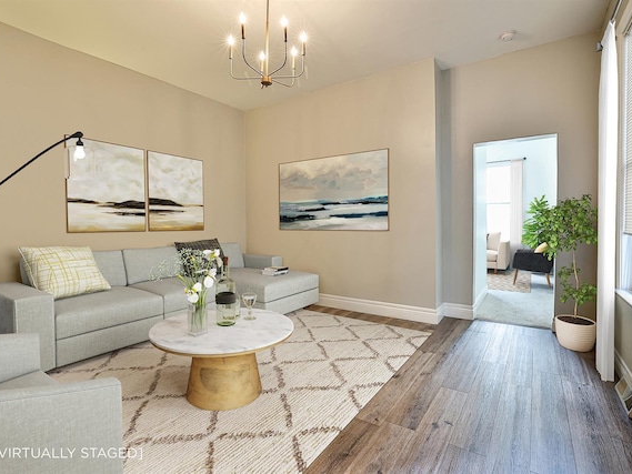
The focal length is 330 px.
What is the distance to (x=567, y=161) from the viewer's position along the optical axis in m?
3.23

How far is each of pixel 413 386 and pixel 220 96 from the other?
4.29m

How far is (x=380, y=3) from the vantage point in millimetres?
2663

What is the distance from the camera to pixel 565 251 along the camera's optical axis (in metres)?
3.06

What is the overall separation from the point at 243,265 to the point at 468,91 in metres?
3.66

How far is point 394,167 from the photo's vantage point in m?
3.91

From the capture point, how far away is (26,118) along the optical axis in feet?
10.4

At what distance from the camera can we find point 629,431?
177 centimetres

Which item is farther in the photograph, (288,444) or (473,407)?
(473,407)

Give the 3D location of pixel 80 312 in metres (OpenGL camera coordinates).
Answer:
(-1.81, -0.58, -2.63)

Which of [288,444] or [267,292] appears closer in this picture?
[288,444]

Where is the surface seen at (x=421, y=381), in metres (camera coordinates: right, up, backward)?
(0.77, -1.05, -2.39)

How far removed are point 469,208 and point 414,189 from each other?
662mm

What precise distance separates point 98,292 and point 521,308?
4.80m

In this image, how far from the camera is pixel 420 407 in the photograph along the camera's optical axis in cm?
206

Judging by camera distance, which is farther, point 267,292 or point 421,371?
point 267,292

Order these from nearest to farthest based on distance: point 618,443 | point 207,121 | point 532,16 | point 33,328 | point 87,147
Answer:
point 618,443
point 33,328
point 532,16
point 87,147
point 207,121

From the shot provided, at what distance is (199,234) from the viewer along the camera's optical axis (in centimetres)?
469

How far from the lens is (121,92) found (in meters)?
3.82

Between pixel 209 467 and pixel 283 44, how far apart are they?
3.48 m

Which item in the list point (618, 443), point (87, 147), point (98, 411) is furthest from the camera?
point (87, 147)

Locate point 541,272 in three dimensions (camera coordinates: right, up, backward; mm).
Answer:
(4009, -630, -5807)

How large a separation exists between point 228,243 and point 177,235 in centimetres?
72
